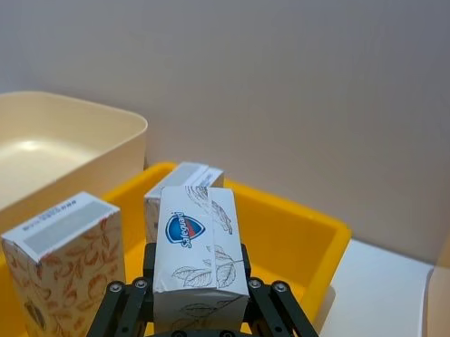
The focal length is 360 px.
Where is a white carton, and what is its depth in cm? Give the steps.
Pixel: (201, 292)
Edge pixels: (155, 259), (242, 257)
Span in pixels = √((242 - 155)² + (259 - 257)²) = 87 px
Actual span ≈ 3.5 cm
Distance = focal length × actual span / span in pixels = 360 × 3.5 / 87 = 14.5 cm
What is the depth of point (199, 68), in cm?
38.1
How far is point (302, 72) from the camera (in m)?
0.33
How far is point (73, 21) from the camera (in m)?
0.44
